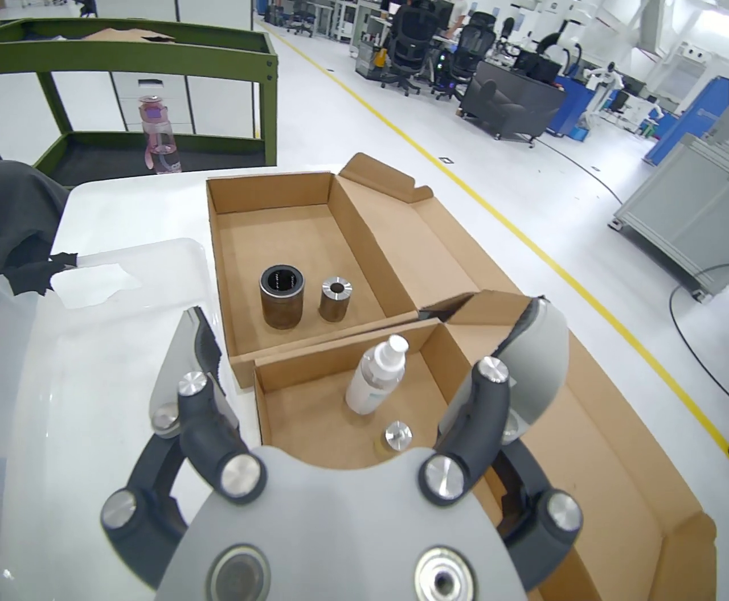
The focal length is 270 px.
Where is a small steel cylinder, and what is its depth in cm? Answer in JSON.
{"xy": [335, 299], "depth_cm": 34.1}
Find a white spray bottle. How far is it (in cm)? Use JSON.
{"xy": [375, 377], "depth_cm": 24.2}
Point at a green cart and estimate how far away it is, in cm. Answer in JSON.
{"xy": [144, 58], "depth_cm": 49.7}
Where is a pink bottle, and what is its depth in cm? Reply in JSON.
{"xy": [158, 133], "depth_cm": 73.0}
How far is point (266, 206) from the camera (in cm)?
49.5
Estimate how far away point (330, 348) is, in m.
0.282
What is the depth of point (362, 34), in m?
4.137
